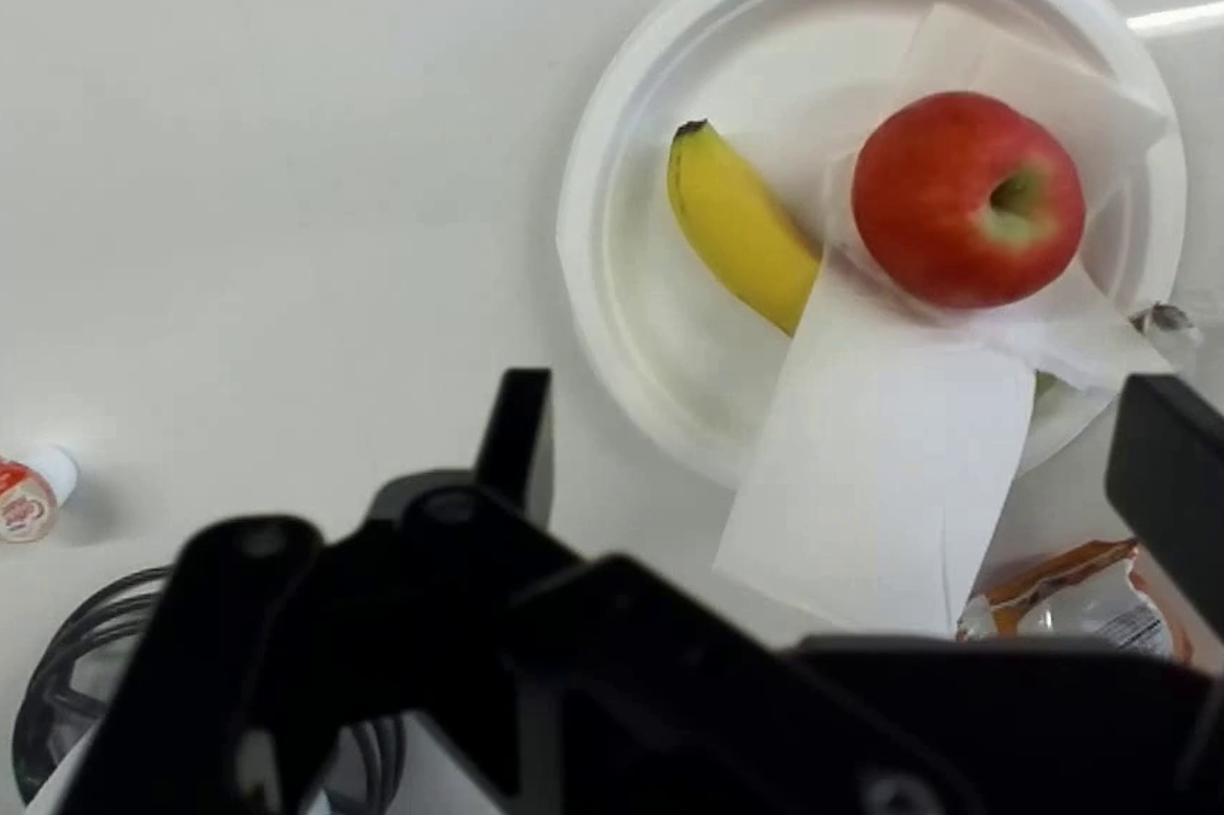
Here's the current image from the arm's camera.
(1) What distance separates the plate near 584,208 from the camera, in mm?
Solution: 380 mm
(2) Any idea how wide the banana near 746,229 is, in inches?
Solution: 1.4 in
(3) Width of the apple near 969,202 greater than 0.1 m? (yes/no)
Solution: No
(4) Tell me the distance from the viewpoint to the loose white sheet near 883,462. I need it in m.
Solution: 0.342 m
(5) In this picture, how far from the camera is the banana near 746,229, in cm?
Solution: 36.5 cm
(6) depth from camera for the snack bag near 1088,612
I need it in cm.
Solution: 39.1 cm
